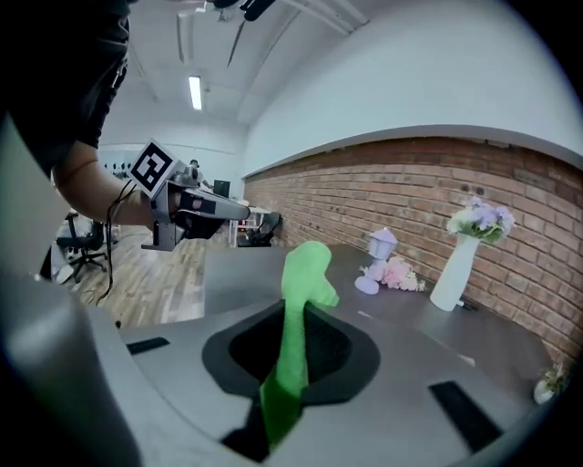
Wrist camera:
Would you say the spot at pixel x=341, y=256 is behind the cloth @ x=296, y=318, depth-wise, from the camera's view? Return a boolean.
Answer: true
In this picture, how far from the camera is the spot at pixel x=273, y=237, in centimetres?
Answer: 189.5 centimetres
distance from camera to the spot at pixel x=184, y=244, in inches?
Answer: 80.1 inches
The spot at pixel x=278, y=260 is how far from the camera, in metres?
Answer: 0.487 metres
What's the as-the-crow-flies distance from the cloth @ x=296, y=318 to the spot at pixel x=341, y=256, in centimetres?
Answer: 57.3 centimetres
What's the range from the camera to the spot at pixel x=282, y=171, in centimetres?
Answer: 173.8 centimetres
